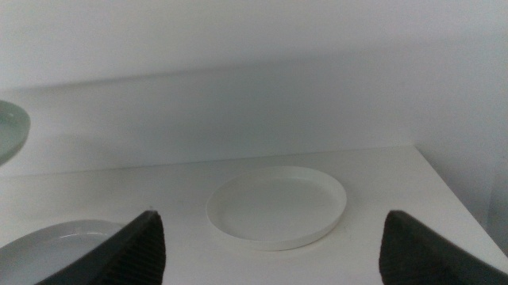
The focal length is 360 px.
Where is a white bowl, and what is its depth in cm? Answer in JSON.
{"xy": [277, 207], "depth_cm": 47.8}
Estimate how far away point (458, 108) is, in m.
0.591
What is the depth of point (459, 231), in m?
0.394
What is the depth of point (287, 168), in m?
0.550
